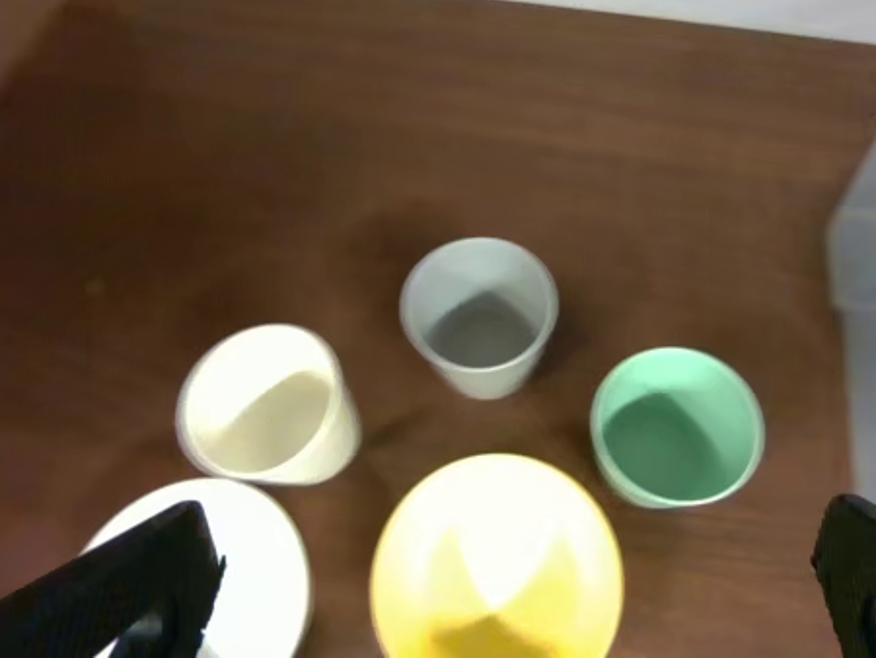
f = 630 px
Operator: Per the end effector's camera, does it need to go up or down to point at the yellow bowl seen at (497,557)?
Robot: Shift down.
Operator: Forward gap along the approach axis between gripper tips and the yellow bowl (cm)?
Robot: 18.3 centimetres from the fingertips.
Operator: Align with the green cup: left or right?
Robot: I'm going with right.
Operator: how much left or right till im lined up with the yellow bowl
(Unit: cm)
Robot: Roughly 1.4 centimetres to the left.
